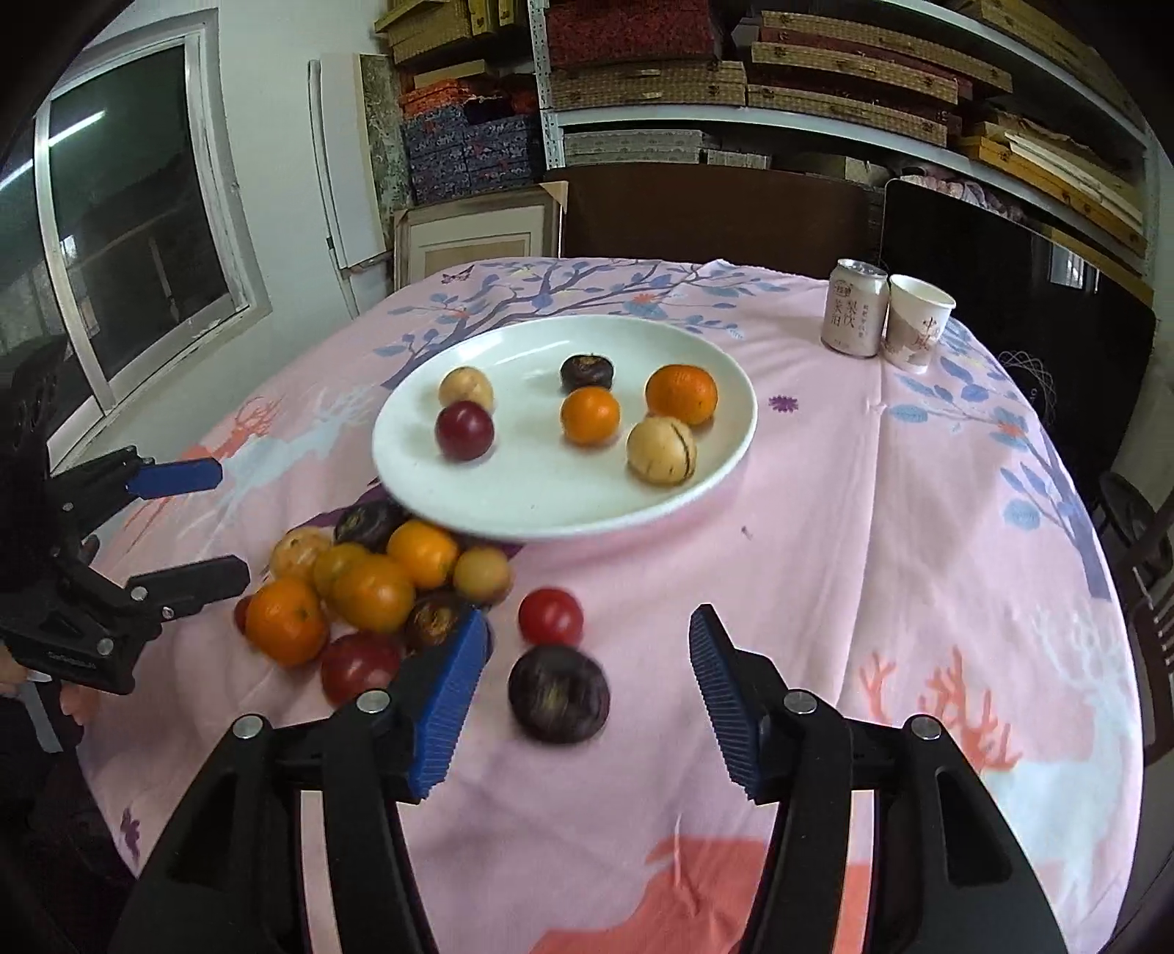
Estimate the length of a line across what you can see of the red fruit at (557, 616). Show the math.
Real size ~ 2.8 cm
Endpoints: (518, 615), (583, 617)
Size in pixels = sqrt((583 - 518)**2 + (617 - 615)**2) = 65 px
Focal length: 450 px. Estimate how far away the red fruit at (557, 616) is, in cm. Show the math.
Depth = focal length * real size / size in pixels = 450 * 2.8 / 65 = 19.4 cm
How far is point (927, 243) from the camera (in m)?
0.70
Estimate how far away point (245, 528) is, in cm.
27.0
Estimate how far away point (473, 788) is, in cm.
15.1
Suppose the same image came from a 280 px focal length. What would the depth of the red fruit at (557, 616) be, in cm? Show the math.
Depth = focal length * real size / size in pixels = 280 * 2.8 / 65 = 12.1 cm
